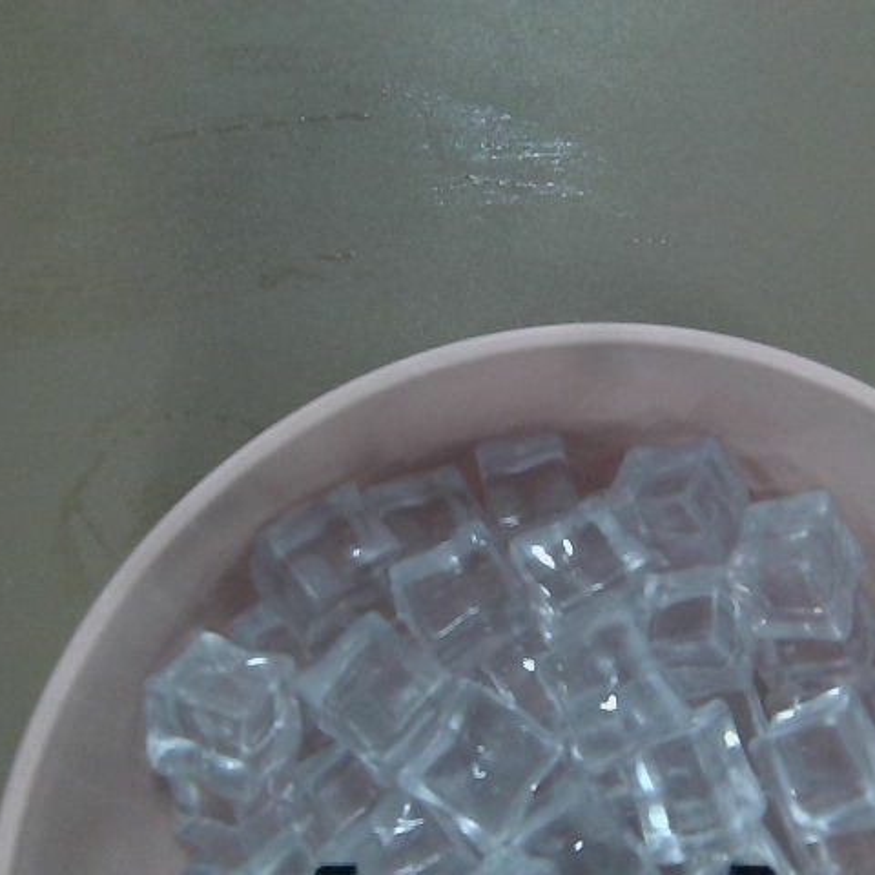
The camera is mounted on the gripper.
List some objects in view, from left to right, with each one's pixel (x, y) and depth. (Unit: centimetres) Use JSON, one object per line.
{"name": "clear ice cube", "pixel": [223, 717], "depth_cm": 16.5}
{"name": "clear ice cube", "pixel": [261, 627], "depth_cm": 17.3}
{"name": "clear ice cube", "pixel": [321, 566], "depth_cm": 17.1}
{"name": "clear ice cube", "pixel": [370, 689], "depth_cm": 17.0}
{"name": "clear ice cube", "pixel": [420, 511], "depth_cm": 18.4}
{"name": "clear ice cube", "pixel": [460, 597], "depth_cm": 17.8}
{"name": "clear ice cube", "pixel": [483, 761], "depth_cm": 16.8}
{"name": "clear ice cube", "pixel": [527, 480], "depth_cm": 18.5}
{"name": "clear ice cube", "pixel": [573, 558], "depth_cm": 17.9}
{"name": "clear ice cube", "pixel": [600, 669], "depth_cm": 17.4}
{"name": "clear ice cube", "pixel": [688, 502], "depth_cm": 18.0}
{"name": "clear ice cube", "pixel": [695, 786], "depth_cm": 17.1}
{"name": "clear ice cube", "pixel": [697, 626], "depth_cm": 17.9}
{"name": "clear ice cube", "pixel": [801, 569], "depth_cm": 17.7}

